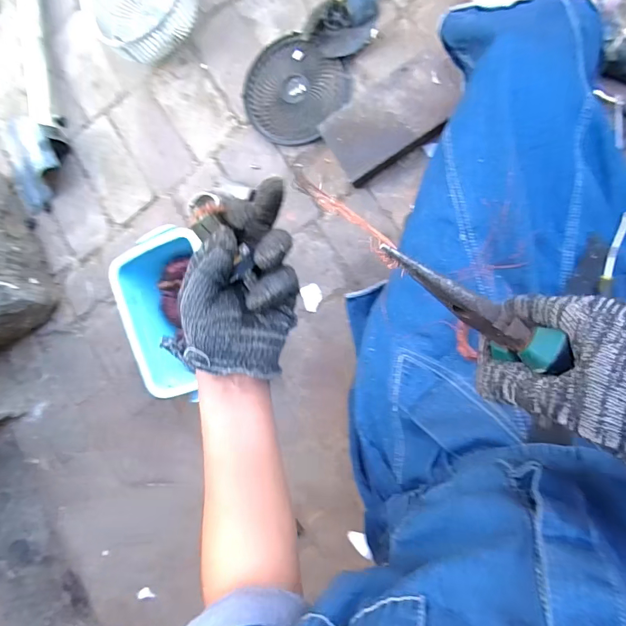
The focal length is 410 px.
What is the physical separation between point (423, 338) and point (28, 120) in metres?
0.95

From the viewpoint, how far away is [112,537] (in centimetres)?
96.8

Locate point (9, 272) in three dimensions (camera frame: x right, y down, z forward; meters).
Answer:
(-0.611, -0.082, 0.834)

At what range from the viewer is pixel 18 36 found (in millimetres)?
916

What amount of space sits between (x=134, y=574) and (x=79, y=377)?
478 mm

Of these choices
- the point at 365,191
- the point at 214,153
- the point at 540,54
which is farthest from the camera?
the point at 214,153

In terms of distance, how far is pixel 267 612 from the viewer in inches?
11.47

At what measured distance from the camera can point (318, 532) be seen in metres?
0.80

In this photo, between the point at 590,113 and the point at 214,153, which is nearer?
the point at 590,113

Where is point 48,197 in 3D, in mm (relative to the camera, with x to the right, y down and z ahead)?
(-600, -263, 939)

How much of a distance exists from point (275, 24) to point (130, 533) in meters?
1.14

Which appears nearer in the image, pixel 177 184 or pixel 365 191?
pixel 365 191

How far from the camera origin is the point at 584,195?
0.39m

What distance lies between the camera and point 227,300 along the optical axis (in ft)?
1.02

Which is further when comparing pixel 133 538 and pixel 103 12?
pixel 133 538

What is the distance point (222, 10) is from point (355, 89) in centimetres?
32.7

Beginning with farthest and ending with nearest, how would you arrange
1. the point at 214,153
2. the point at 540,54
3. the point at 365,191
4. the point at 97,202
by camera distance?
the point at 97,202
the point at 214,153
the point at 365,191
the point at 540,54

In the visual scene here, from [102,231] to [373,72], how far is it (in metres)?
0.65

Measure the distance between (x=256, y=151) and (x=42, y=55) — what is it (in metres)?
0.55

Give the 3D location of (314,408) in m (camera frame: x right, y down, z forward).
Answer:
(0.004, 0.187, 0.812)

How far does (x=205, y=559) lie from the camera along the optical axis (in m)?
0.34

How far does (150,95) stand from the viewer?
2.854 ft

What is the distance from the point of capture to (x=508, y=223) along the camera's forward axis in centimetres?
36.4
